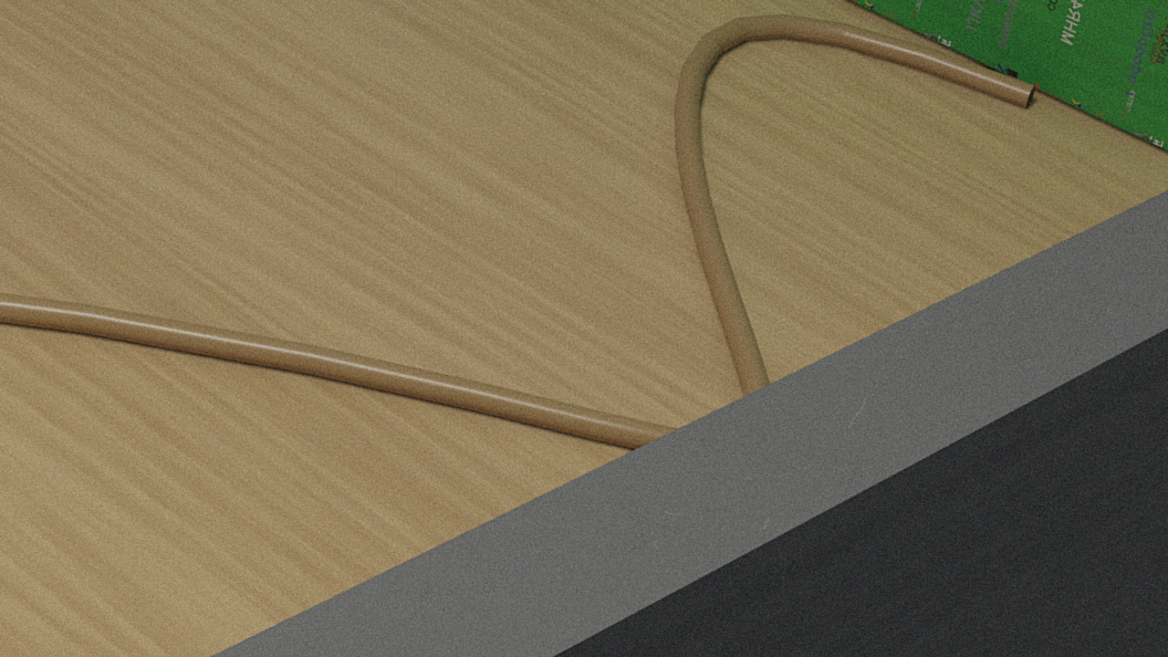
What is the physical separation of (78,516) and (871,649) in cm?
23.1

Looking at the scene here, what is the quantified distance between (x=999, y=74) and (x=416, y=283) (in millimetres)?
171

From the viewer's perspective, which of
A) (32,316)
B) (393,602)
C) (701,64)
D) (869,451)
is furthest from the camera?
(701,64)

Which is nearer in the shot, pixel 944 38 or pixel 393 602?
pixel 393 602

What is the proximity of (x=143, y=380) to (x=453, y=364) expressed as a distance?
6.0 centimetres

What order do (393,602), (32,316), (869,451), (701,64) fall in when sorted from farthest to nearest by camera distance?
(701,64) > (32,316) > (869,451) > (393,602)

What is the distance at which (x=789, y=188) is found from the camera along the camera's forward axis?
75.0 centimetres

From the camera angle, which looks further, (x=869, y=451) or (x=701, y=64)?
(x=701, y=64)

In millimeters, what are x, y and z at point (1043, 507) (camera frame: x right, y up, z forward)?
(56, -22, 432)

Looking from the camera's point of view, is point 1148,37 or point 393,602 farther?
point 1148,37

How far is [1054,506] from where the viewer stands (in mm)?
434

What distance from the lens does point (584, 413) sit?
65.6 cm

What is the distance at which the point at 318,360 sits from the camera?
25.89 inches

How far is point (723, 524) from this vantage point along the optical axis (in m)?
0.38

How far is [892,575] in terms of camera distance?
0.41 m

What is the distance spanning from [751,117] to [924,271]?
0.06 m

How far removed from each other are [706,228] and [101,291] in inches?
4.96

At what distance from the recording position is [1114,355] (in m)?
0.43

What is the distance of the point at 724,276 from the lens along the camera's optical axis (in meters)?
0.70

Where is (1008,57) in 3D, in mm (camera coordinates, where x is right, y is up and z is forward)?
(96, 62, 806)

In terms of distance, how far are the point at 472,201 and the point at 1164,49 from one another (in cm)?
16.5

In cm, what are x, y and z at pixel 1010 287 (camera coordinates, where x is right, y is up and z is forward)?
(5.2, 0.5, 43.5)

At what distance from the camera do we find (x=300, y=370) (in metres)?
0.66
